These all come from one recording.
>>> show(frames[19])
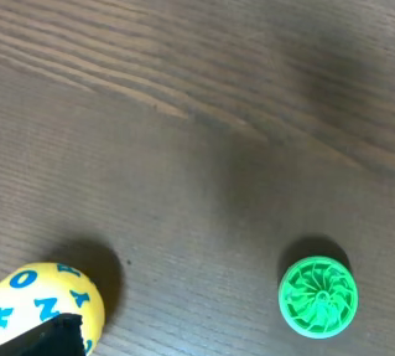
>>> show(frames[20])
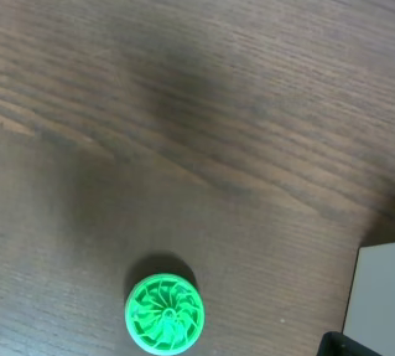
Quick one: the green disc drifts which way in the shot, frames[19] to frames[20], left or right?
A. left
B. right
A
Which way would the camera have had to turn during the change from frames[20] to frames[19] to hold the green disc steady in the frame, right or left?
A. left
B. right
B
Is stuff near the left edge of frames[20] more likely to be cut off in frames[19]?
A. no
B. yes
A
